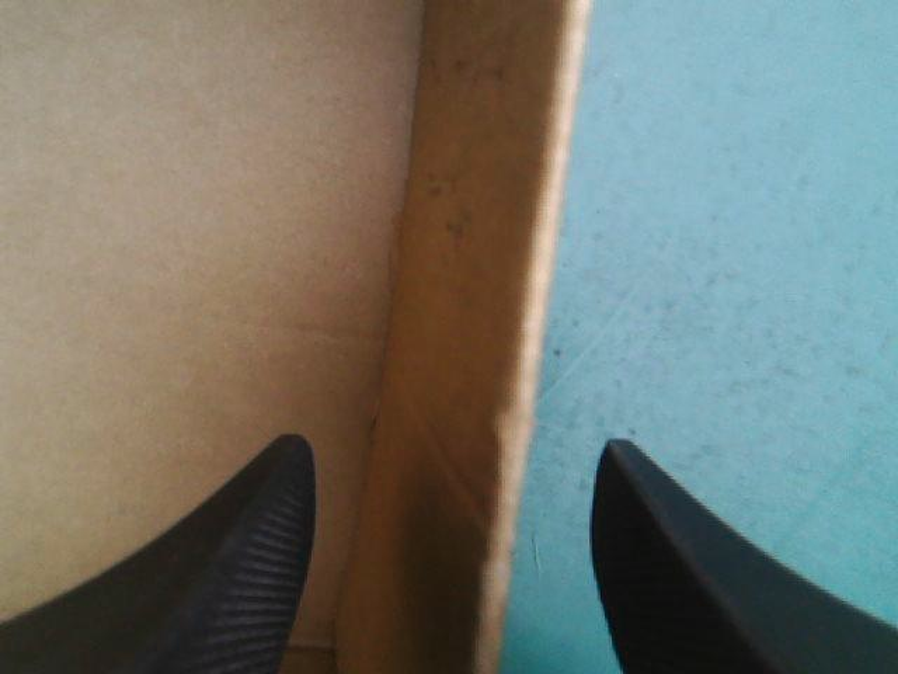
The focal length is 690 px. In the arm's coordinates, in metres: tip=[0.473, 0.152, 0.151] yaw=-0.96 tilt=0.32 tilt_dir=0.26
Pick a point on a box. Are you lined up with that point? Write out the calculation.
Box: pixel (247, 256)
Spot straight below the gripper: (455, 487)
Offset right in the image ~ -0.047 m
Offset up in the image ~ 0.040 m
Image right, in the arm's axes = (cos(yaw), sin(yaw)) = (cos(-0.96), sin(-0.96)) = (0.574, -0.819)
Image up, in the arm's axes = (-sin(yaw), cos(yaw)) = (0.819, 0.574)
Move = offset right * image right + offset up * image up = -0.047 * (0.574, -0.819) + 0.040 * (0.819, 0.574) = (0.006, 0.061) m
New position = tip + move = (0.473, 0.152) + (0.006, 0.061) = (0.479, 0.213) m
Distance to move = sqrt(0.006**2 + 0.061**2) = 0.061 m
Lined up (within 0.02 m)? 0.061 >= 0.02, so no
